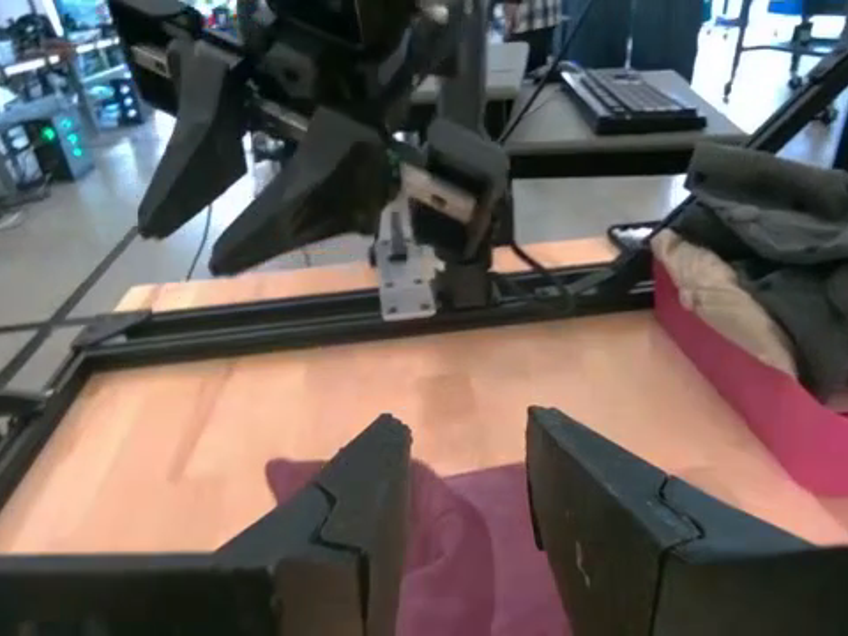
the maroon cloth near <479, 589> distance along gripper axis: 113 mm
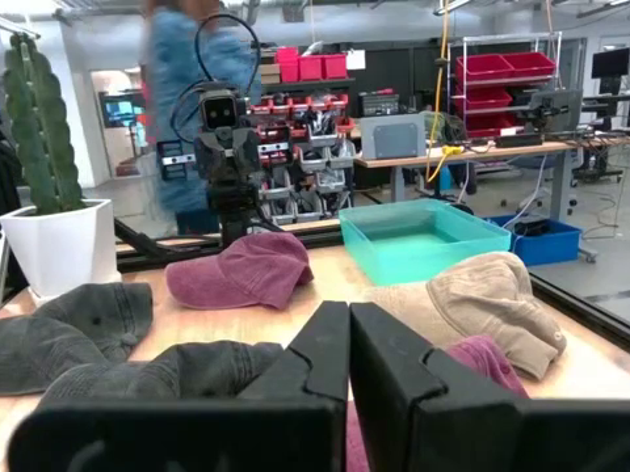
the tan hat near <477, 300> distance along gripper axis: 277 mm
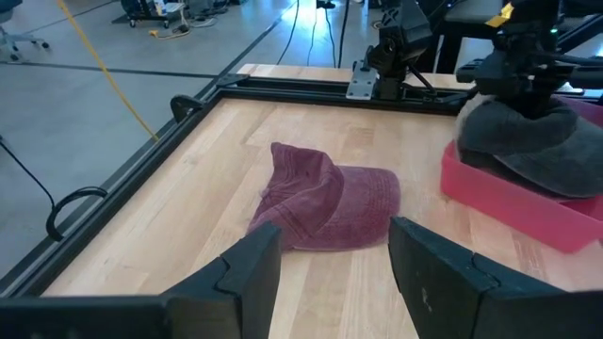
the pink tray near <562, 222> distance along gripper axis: 198 mm
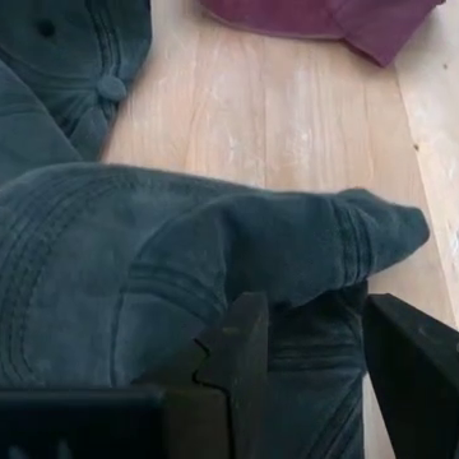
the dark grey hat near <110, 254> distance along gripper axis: 53 mm
